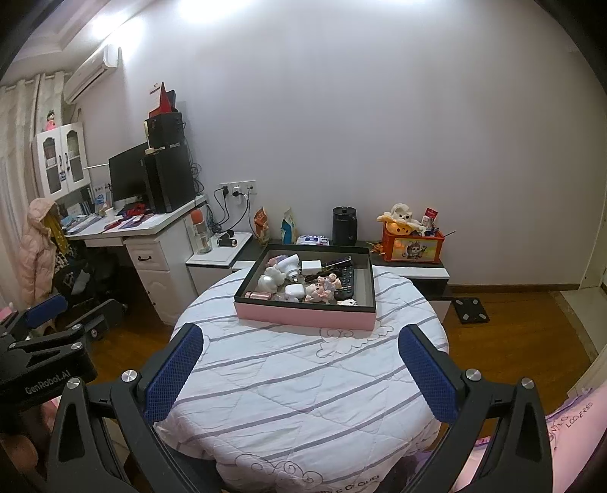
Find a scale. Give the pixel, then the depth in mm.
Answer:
(471, 310), 1303 mm

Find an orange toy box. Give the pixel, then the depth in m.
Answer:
(412, 247), 1.141 m

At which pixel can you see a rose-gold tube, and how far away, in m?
(258, 295), 0.475 m

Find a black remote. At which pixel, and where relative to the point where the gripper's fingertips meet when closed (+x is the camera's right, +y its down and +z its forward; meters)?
[345,283], offset (0.107, 0.017, 0.407)

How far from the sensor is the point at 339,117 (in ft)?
3.583

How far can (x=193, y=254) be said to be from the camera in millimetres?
1348

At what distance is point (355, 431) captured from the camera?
25.7 cm

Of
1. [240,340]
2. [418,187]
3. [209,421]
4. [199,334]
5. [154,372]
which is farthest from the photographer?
[418,187]

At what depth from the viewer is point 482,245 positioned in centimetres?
127.0

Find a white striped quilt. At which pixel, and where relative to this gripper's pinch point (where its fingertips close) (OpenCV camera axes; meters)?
(304, 379), offset (0.007, 0.159, 0.218)

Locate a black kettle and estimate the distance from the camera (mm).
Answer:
[344, 226], 1258 mm

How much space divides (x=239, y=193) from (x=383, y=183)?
874 mm

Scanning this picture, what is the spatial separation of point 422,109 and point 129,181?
1.975 metres

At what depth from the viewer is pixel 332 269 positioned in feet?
1.913

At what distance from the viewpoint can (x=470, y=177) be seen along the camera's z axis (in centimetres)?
108.3

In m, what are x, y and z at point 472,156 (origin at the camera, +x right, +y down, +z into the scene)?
(1.044, -0.623, 1.015)

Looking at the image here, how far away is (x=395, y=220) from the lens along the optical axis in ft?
3.577

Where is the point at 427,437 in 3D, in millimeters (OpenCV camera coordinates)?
(197, 273, 240)

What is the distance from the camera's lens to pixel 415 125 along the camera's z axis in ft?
3.358

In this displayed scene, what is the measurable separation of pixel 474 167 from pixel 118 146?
103.17 inches

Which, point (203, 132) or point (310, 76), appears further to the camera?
point (203, 132)

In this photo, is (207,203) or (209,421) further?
(207,203)

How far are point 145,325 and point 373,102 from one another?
2.086 m
